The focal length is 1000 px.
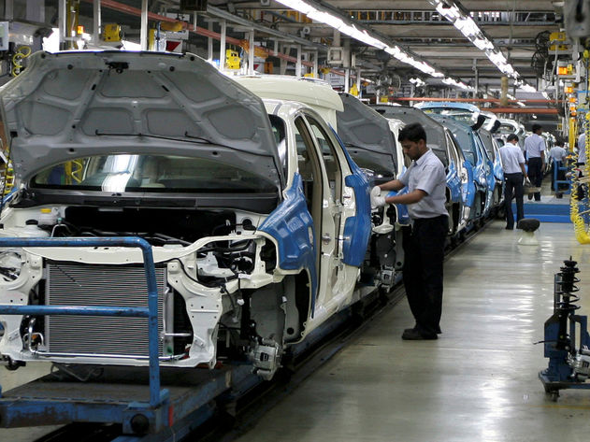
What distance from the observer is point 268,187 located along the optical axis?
5.59 m

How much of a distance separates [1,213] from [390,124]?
6237 millimetres

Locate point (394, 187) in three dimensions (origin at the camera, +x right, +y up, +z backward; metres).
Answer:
(0.80, 0.27, -8.09)

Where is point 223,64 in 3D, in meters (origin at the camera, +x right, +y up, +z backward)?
(-1.30, 2.83, -17.99)

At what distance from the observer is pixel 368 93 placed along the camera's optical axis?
1197 inches

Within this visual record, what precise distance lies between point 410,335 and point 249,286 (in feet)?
12.1

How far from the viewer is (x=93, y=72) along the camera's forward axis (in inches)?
210

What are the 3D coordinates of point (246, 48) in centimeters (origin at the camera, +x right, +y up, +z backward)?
(-96, 340, -1964)

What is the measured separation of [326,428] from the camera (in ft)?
18.5

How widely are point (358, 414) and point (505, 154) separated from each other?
12856 mm

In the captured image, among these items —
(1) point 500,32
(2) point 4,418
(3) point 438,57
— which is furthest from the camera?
(3) point 438,57

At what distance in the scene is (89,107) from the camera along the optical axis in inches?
214

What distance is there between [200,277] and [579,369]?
8.83 ft

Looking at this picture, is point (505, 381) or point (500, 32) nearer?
point (505, 381)

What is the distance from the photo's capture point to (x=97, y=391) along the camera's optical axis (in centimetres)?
486

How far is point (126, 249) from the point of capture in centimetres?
478

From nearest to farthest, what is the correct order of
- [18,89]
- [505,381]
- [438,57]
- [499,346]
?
[18,89] < [505,381] < [499,346] < [438,57]

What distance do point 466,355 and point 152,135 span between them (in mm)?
3436

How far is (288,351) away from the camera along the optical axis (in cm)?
664

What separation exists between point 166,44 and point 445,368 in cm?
921

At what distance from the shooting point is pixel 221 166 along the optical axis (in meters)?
5.93

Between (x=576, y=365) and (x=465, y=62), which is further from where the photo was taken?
(x=465, y=62)

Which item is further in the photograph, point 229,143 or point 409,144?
point 409,144
